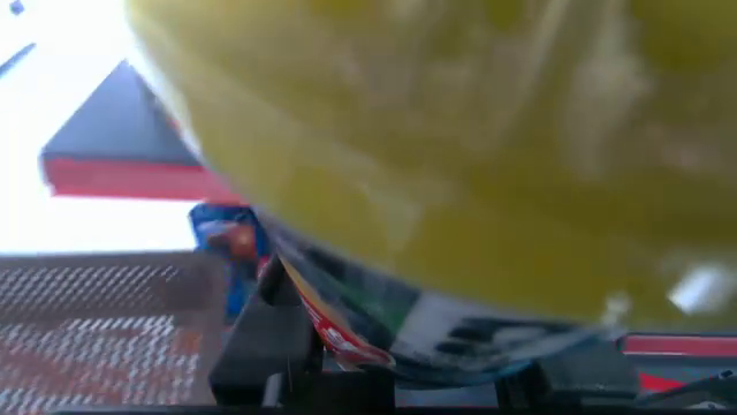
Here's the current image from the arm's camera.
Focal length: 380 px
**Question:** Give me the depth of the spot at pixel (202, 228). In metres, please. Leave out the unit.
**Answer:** 0.807

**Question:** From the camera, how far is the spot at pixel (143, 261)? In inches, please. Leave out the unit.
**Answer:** 15.3

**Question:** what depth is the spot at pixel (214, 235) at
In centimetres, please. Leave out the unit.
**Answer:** 81.1

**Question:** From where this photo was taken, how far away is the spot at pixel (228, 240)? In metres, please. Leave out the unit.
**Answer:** 0.810

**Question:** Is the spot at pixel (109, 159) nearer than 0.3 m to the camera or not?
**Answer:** No.

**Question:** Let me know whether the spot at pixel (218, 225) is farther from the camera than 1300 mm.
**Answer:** No.

